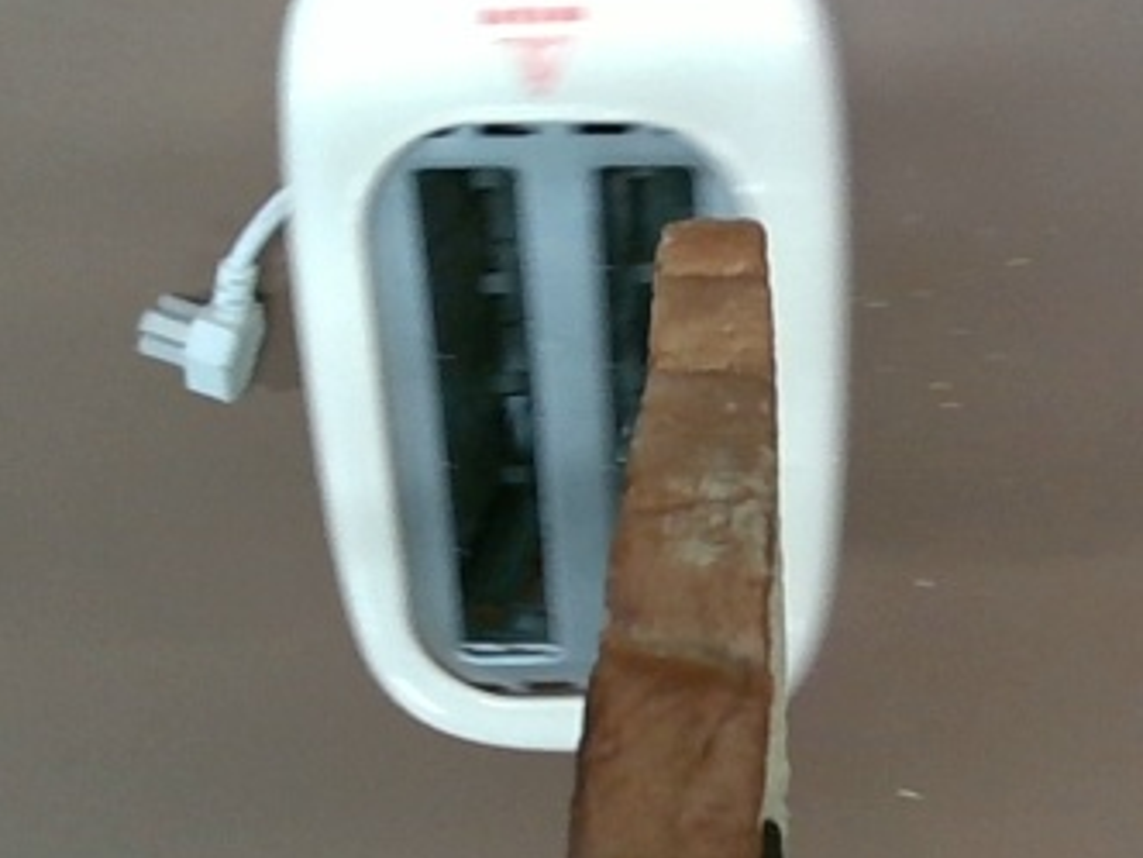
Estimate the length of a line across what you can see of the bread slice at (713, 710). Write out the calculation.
Real size: about 2.0 cm
Opposite edges: (590, 695), (781, 719)
Apparent size = sqrt((781 - 590)^2 + (719 - 695)^2) = 193 px
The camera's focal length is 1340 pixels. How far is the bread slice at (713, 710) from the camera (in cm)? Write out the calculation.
Distance from the camera = focal length * real size / apparent size = 1340 * 2.0 / 193 = 13.9 cm
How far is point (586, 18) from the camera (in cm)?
28.4
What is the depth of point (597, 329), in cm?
31.3
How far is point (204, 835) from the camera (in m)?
0.555
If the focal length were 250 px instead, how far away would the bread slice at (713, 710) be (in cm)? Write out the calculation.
Distance from the camera = focal length * real size / apparent size = 250 * 2.0 / 193 = 2.6 cm
